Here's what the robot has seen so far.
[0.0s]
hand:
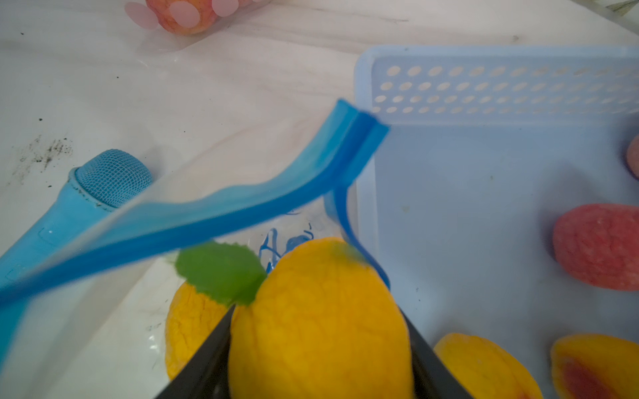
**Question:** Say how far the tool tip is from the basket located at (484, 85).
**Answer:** about 188 mm

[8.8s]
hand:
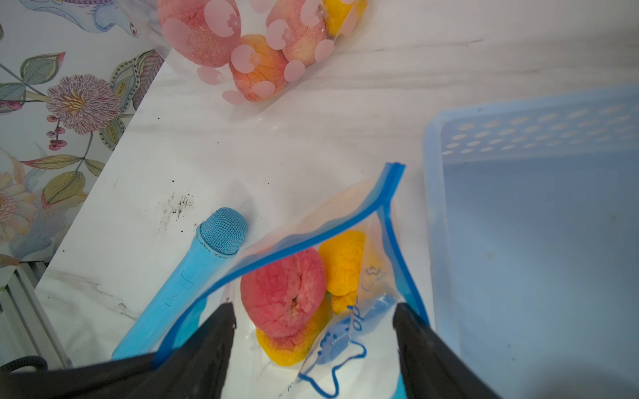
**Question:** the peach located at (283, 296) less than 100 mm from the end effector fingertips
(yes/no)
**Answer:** yes

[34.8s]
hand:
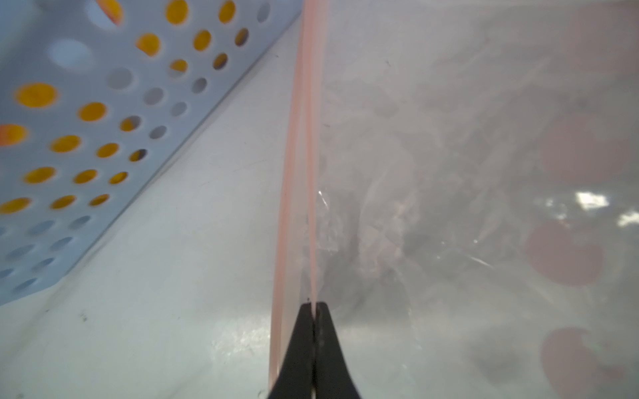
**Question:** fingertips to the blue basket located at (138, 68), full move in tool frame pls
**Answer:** 65 mm to the left, 89 mm up, 30 mm forward

